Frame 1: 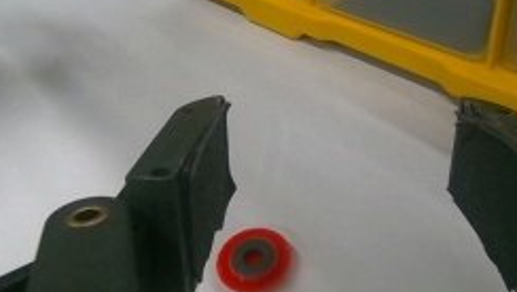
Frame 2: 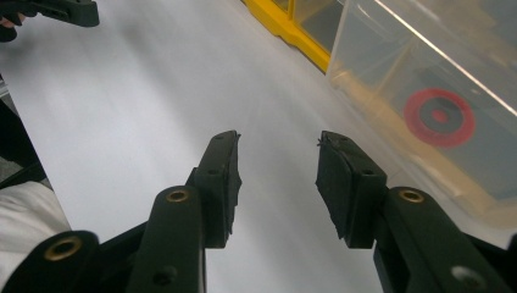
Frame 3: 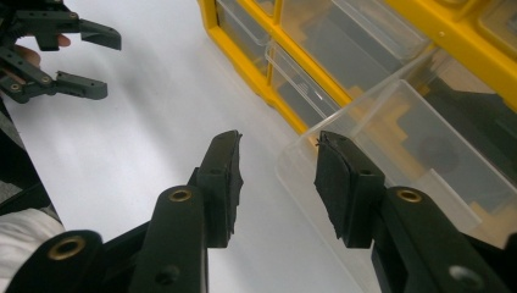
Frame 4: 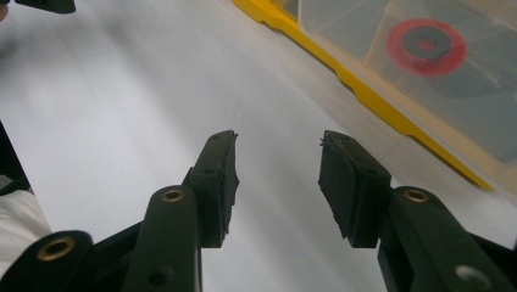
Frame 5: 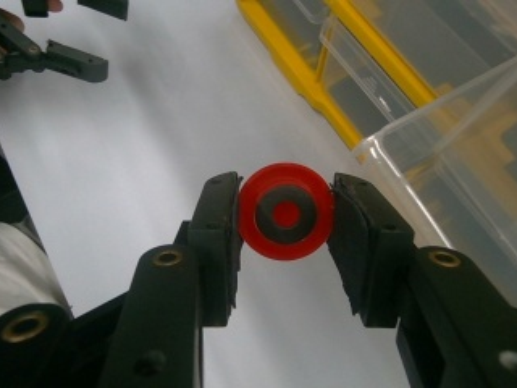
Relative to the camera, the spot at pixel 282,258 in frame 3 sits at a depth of 28cm.
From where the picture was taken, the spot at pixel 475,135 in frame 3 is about 21cm away.
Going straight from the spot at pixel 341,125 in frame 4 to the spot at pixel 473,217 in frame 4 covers 12cm.
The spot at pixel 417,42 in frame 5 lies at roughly 20cm from the camera.
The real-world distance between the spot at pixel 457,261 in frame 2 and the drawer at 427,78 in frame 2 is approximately 17cm.
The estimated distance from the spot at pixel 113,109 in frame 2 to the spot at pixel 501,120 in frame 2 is 32cm.
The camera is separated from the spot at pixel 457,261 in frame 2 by 5cm.
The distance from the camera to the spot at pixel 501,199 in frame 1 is 8cm.
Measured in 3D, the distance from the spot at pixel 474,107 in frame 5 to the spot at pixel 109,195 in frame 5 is 28cm.
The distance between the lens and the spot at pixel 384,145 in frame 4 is 22cm.
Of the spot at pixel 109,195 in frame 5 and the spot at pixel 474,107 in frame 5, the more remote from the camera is the spot at pixel 109,195 in frame 5.
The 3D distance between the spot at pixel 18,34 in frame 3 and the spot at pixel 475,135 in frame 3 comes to 42cm.
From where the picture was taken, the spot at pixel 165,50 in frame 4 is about 29cm away.
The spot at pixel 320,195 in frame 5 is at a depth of 9cm.
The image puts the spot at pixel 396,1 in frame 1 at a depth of 24cm.
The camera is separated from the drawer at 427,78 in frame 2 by 19cm.
